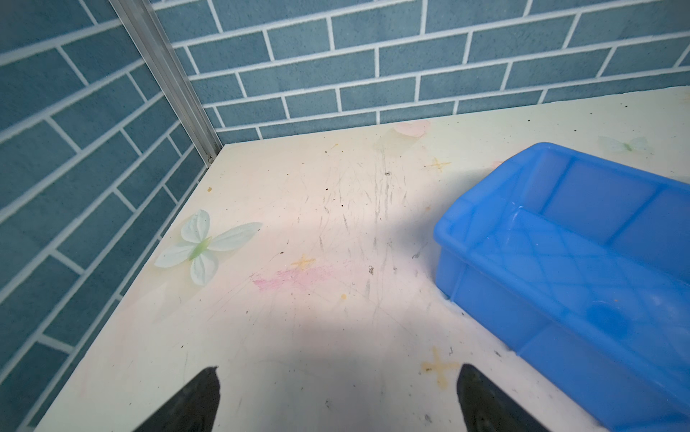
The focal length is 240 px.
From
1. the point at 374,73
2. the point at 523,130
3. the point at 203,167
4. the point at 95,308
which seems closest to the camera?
the point at 95,308

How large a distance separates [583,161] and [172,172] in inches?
19.87

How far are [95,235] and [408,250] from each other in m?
0.350

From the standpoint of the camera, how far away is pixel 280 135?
0.449 metres

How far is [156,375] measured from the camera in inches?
7.55

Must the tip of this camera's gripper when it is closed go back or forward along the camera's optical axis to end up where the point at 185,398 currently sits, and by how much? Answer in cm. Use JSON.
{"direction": "back", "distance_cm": 1.9}

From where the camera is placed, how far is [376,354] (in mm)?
174

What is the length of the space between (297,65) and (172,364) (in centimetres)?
38.5

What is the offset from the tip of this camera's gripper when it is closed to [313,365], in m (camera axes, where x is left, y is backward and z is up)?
(0.017, -0.082, -0.043)

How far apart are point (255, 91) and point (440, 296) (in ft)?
1.322

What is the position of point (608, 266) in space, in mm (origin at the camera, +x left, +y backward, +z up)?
(-209, -186, -27)

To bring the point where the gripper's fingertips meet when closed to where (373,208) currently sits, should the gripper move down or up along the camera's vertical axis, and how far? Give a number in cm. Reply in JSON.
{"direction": "up", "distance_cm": 7.1}

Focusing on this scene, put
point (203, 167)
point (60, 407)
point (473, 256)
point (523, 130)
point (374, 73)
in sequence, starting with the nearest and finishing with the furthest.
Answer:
1. point (473, 256)
2. point (60, 407)
3. point (523, 130)
4. point (374, 73)
5. point (203, 167)

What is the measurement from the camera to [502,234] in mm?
219

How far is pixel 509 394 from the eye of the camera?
145 millimetres

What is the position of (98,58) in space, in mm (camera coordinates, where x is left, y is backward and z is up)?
(291, -293, 193)

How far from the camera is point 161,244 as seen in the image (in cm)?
29.3

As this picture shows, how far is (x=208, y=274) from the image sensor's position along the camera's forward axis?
0.251m

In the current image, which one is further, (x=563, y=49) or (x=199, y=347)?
(x=563, y=49)

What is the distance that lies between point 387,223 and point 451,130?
20.1 centimetres

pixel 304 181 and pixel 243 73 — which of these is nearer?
pixel 304 181

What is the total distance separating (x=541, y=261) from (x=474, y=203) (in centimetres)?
8.4

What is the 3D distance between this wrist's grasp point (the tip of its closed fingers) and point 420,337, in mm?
104

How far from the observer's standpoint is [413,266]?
215 mm

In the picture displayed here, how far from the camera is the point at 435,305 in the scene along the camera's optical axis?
189 millimetres

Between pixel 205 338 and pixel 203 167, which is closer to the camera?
pixel 205 338

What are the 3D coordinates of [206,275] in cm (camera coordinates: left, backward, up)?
(13.7, -24.9, -4.6)
